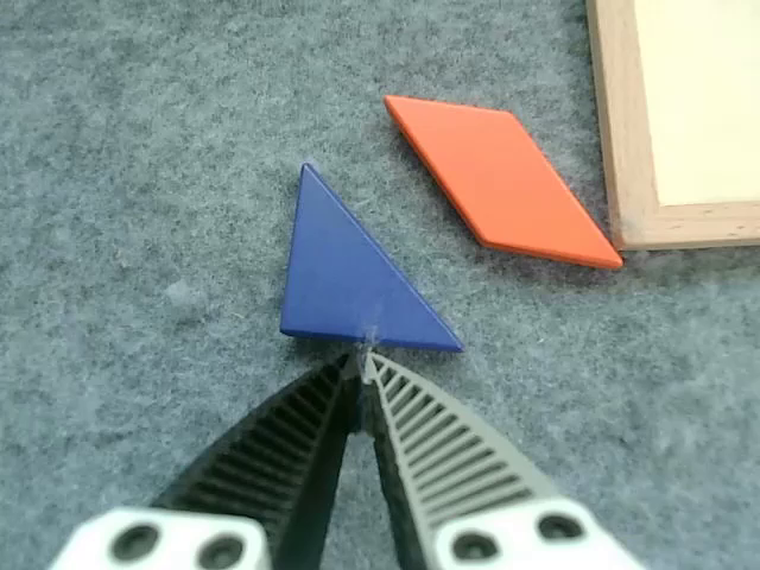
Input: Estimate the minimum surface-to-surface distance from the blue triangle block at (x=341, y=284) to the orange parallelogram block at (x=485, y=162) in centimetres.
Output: 2.0
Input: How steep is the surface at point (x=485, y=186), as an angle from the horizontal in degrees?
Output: 2
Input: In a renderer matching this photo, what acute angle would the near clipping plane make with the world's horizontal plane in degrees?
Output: 11
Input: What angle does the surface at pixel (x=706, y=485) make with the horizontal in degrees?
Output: 0
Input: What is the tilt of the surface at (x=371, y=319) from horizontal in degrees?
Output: 2
